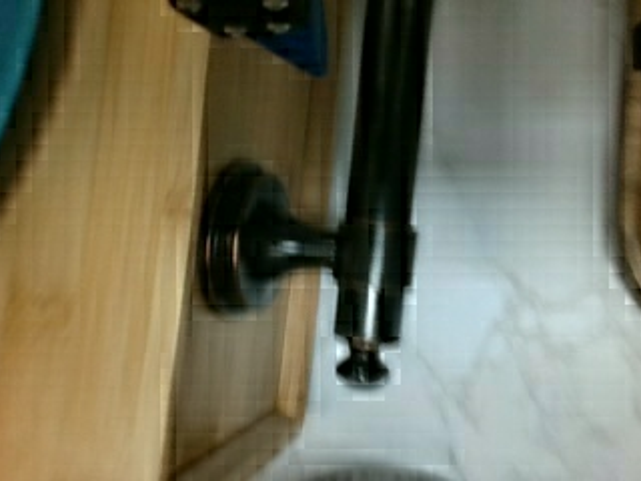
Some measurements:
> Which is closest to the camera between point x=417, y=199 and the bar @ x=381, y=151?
The bar @ x=381, y=151
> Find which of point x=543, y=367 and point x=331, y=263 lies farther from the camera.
Point x=543, y=367
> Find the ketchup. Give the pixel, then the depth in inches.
No ketchup in view
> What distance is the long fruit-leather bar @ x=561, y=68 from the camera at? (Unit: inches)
Not visible
